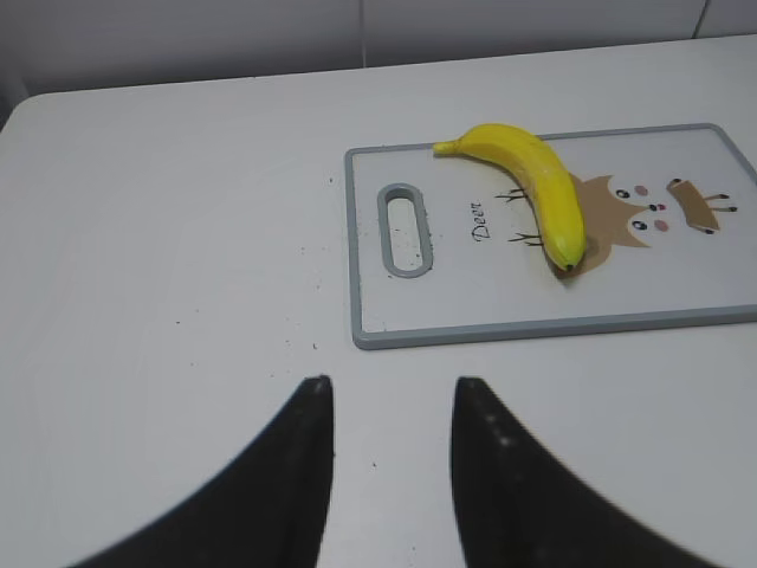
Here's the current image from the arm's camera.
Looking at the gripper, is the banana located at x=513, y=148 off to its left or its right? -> right
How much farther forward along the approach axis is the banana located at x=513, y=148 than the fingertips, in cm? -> 40.4
